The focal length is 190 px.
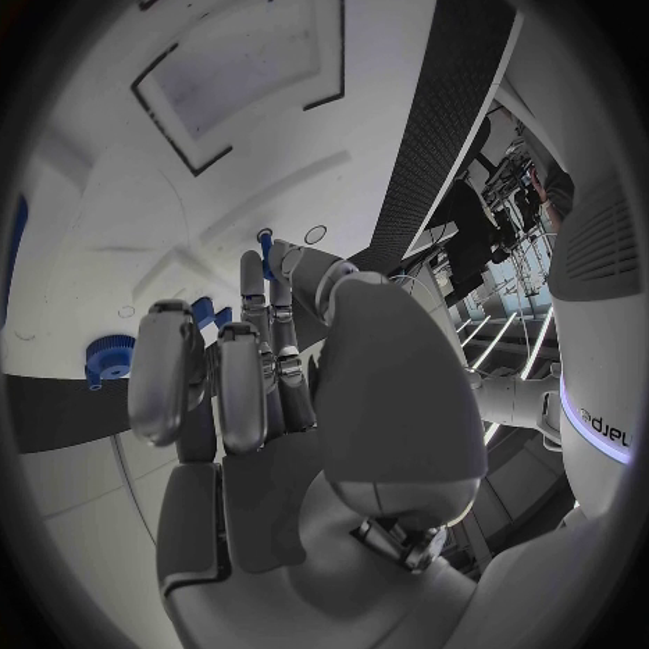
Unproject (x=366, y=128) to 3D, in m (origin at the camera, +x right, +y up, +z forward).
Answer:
(0.028, 0.101, 0.094)

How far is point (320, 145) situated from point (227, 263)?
4.01 inches

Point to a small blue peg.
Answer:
[266, 249]

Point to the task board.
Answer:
(157, 199)

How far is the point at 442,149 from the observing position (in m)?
0.142

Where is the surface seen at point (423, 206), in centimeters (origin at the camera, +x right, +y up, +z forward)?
(15.3, 14.5, 24.4)

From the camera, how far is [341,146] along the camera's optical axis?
100mm

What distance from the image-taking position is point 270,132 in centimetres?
7.1

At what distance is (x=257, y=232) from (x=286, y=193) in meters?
0.034

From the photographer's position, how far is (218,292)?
0.538 feet

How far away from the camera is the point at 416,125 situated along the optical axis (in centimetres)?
10.7

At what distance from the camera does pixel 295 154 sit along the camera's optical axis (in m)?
0.090

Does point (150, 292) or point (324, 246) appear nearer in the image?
point (150, 292)

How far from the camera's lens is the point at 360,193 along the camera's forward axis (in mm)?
152

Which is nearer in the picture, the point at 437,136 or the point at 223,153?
the point at 223,153

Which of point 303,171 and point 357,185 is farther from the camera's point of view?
point 357,185

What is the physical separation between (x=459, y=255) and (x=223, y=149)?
1.201 meters

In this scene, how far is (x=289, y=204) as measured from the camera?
0.121m

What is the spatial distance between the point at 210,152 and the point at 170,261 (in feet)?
0.260
